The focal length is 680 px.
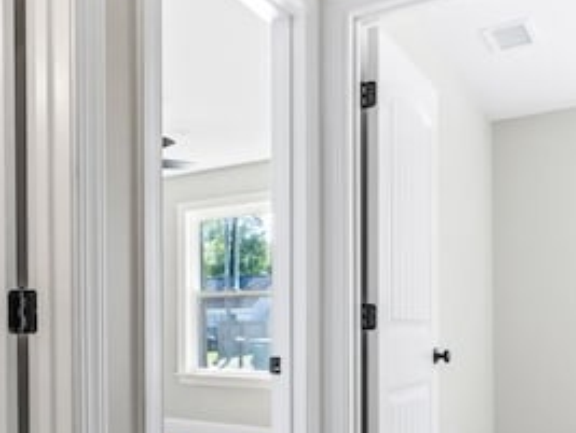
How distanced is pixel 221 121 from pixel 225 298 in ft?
6.49

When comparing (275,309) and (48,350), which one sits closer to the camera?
(48,350)

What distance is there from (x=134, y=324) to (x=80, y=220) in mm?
293

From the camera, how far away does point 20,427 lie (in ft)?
4.07

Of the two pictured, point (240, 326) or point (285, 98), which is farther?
point (240, 326)

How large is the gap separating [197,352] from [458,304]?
9.65 feet

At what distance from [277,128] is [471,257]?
8.57 ft

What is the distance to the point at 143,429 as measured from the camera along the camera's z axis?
1.42 meters

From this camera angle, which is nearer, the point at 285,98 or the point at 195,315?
the point at 285,98

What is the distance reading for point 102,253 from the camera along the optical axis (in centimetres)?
132

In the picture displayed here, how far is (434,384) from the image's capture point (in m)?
2.98

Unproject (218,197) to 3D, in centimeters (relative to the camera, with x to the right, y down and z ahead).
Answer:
(-67, -17, 644)

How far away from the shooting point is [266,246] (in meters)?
6.34

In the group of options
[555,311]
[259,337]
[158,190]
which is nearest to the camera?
[158,190]

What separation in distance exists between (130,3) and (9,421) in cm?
94

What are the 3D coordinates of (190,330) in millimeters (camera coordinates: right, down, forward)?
(-944, 1108, 6437)

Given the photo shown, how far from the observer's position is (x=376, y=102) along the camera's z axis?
2.52 metres

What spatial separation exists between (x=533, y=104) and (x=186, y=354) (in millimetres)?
3510

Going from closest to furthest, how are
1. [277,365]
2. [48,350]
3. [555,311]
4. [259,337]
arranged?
[48,350], [277,365], [555,311], [259,337]

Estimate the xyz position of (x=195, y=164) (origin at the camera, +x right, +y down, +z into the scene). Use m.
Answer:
(-0.87, -0.46, 6.28)

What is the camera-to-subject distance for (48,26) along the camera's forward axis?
1.33m

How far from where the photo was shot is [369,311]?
2382 mm

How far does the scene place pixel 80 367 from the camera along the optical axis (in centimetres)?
124
